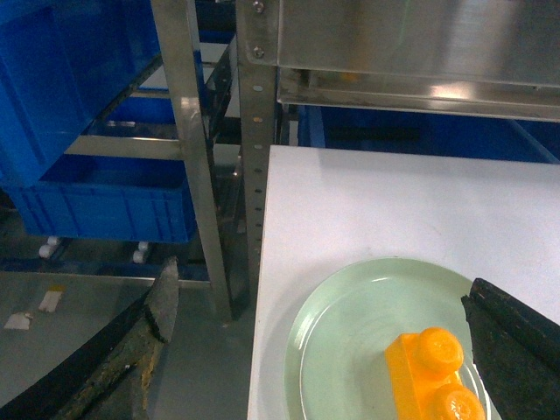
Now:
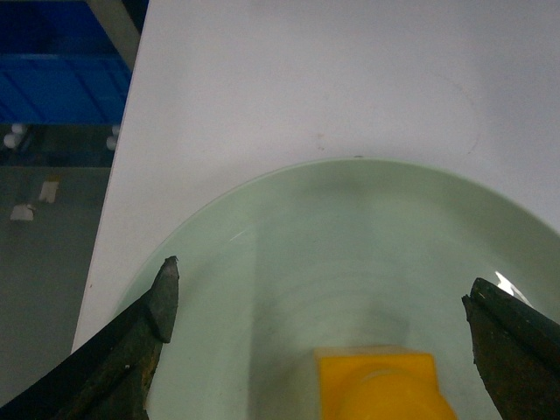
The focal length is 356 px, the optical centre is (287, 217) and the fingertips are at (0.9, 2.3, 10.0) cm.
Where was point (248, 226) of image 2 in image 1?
[344, 291]
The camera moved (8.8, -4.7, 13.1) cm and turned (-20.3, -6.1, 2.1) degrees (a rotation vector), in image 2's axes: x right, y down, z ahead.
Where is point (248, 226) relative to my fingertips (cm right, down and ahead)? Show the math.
In image 1: (344, 291)
Lens distortion: small
Corrected for the turn = (344, 291) rotated by (20.3, 6.1, -2.1) degrees = (384, 161)
Parallax in x = 384 − 248 = 136 px
Pixels from centre = 384 − 287 = 97 px
Depth = (focal length × move right − pixels from centre × move ahead) / parallax = (356 × 8.8 − 97 × 13.1) / 136 = (3132.8 − 1270.7) / 136 = 1862.1 / 136 = 13.7 cm
Right of the camera = (x − centre x) × depth / focal length = (248 − 287) × 13.7 / 356 = -1.5 cm
Down from the camera = (y − centre y) × depth / focal length = (226 − 217) × 13.7 / 356 = 0.3 cm
Offset = (right, down, depth) − fingertips = (-1.5, 0.3, 13.7) − (0.9, 2.3, 10.0) = (-2.4, -2.0, 3.7) cm
Would the fingertips close on that exact spot? no
